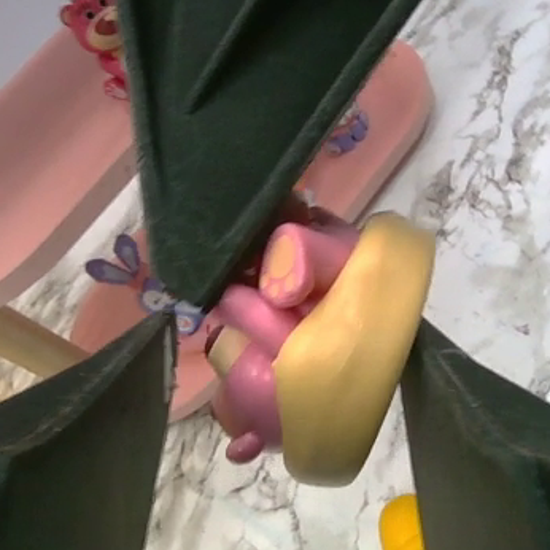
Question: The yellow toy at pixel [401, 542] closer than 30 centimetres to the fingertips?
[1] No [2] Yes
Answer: [2] Yes

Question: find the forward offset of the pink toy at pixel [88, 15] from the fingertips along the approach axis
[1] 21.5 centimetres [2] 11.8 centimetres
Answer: [1] 21.5 centimetres

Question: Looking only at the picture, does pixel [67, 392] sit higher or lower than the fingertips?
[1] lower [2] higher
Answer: [1] lower

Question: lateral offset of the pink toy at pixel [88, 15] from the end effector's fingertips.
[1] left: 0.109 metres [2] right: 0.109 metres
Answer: [1] left: 0.109 metres

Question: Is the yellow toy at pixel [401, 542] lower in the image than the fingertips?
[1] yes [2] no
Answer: [1] yes

